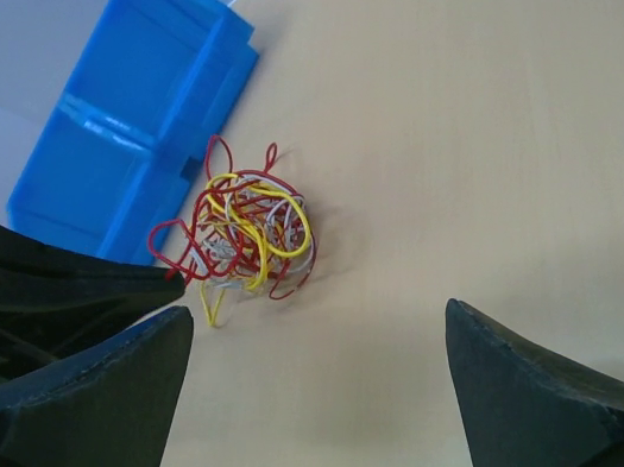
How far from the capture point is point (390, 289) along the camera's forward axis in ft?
0.84

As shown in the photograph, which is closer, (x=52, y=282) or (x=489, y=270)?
(x=489, y=270)

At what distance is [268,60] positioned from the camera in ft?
1.57

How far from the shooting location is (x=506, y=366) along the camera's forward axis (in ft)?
0.31

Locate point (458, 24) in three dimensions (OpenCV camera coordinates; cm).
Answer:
(9.2, -13.2, 29.6)

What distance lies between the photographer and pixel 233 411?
0.31 m

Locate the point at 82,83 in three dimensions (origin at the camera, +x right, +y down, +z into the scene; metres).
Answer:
(-0.284, -0.185, 0.599)

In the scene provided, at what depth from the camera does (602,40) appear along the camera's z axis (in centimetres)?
21.8

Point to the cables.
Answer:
(250, 232)

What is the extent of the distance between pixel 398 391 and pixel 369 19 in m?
0.29

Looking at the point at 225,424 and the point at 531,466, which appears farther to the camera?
the point at 225,424

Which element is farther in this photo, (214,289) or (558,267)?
(214,289)

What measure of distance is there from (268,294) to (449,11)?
0.738 feet

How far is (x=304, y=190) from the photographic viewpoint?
348mm

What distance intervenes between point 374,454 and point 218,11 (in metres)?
0.40

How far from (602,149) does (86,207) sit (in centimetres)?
61.2

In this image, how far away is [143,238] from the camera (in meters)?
0.47

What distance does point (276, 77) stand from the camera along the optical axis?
0.45 m
